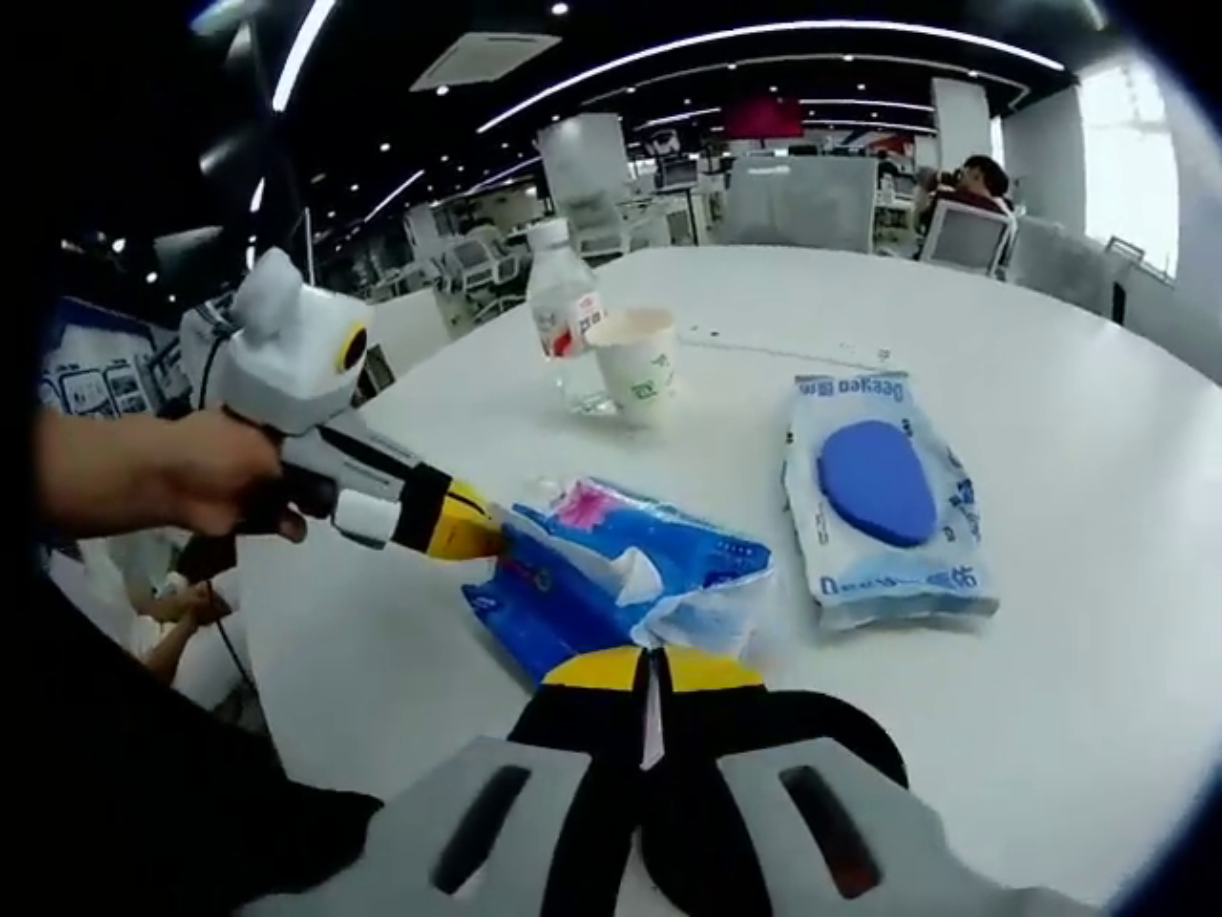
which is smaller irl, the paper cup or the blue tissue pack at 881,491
paper cup
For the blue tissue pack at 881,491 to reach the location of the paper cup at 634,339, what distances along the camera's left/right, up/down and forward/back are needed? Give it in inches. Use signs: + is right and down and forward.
-6.2, -4.5, 3.1
